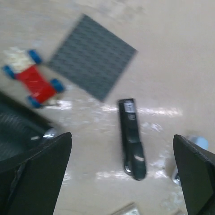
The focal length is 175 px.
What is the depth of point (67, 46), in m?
0.327
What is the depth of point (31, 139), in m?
0.257
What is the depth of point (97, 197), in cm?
33.3
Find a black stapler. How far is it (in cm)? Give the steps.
Position in the image: (131, 137)
Endpoints: (128, 98), (136, 179)
Size in the image = √((136 − 128)² + (179 − 98)²) = 81 px
Real size ≈ 14.3 cm
Distance = focal length × real size / size in the image = 175 × 14.3 / 81 = 30.9 cm
